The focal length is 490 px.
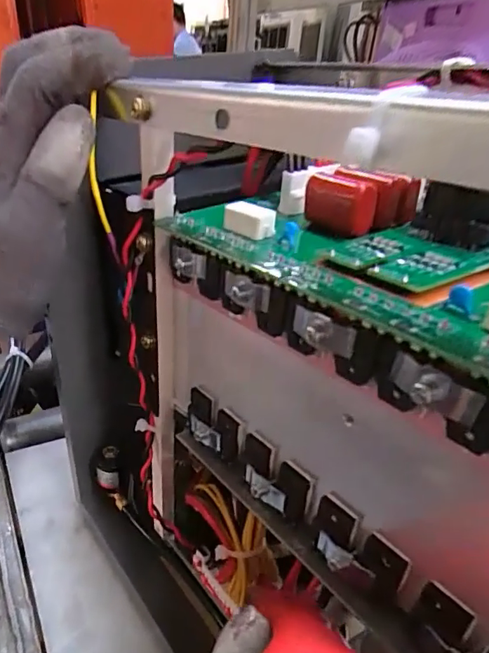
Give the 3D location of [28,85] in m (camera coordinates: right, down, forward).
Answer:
(-0.097, -0.101, 0.221)

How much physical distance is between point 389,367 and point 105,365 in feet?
0.769

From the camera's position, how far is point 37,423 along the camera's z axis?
48.8 centimetres

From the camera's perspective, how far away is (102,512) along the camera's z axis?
0.356m

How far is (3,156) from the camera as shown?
0.228m

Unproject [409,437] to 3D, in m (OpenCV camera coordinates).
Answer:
(0.052, 0.040, 0.176)

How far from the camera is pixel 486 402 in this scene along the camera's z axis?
13.9 cm

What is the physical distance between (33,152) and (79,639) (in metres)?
0.284

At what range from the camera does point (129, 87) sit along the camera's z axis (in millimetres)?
231

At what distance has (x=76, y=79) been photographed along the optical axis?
230 millimetres

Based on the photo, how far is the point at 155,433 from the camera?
289 millimetres

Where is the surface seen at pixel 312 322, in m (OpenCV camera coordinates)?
(0.019, 0.002, 0.172)

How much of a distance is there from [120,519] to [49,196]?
246mm

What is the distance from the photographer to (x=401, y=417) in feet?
0.568

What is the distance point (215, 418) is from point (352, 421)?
0.084 metres

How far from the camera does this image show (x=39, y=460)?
421 mm
